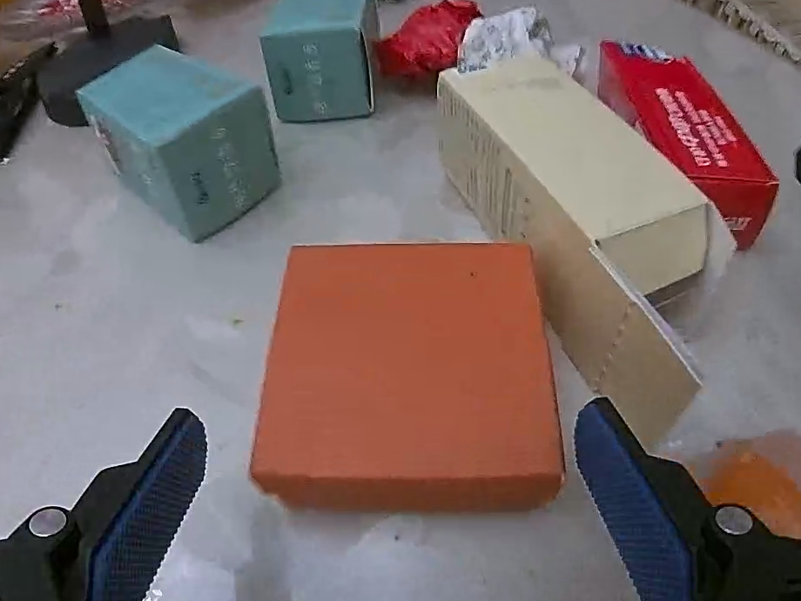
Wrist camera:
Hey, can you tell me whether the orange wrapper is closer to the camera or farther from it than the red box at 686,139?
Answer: Closer
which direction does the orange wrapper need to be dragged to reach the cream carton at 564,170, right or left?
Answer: Left
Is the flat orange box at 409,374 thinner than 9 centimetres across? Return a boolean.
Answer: True
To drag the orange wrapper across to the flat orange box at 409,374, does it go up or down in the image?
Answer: Up
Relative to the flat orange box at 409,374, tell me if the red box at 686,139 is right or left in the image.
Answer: Right
